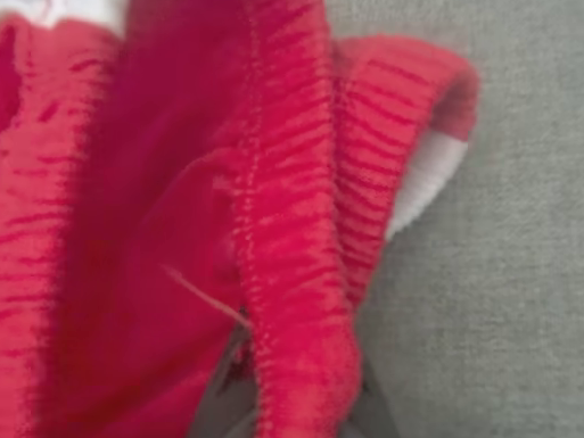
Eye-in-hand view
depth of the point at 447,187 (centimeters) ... 10.2
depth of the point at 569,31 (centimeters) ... 10.4
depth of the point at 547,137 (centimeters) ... 9.8
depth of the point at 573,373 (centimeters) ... 8.4
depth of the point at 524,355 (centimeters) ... 8.8
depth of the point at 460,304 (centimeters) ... 9.4
